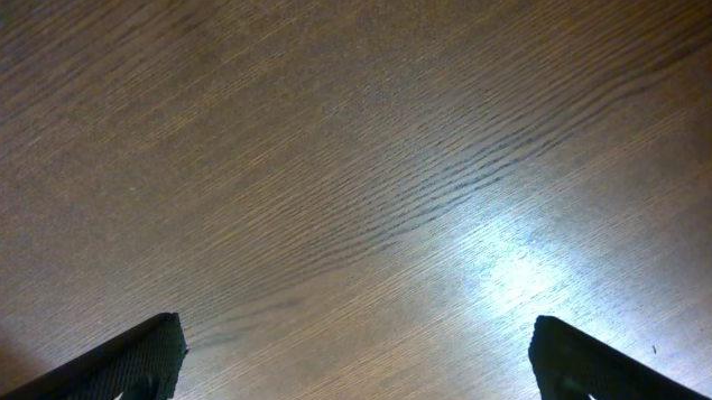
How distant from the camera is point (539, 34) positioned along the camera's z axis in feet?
0.70

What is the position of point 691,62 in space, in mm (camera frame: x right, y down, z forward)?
(214, -88, 231)

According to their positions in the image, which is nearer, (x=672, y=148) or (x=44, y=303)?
(x=44, y=303)

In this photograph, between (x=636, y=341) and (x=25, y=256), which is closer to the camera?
(x=25, y=256)

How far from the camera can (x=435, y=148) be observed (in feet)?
0.75

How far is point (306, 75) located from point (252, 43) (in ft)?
0.11

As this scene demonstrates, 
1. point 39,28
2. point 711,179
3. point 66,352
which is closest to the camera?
point 39,28

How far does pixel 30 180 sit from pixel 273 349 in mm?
181

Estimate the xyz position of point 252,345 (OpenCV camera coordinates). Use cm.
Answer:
(-7.3, 10.4, 25.7)

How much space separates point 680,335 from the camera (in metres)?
0.31

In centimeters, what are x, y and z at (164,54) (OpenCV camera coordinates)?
(-10.2, -7.8, 19.2)

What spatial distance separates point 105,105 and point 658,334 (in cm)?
43.9

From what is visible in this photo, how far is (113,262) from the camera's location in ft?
0.74

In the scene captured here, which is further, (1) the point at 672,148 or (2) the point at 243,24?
(1) the point at 672,148

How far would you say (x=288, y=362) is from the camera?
0.27 metres

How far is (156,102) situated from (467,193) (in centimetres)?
19.5

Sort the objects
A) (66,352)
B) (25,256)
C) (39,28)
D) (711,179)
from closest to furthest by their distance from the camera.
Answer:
(39,28) < (25,256) < (66,352) < (711,179)

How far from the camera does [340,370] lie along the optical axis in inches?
10.80

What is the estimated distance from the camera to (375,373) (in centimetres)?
27.9

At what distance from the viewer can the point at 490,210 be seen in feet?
0.81

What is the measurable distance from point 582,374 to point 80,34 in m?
0.25

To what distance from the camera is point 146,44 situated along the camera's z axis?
7.44 inches

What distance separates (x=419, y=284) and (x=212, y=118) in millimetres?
174
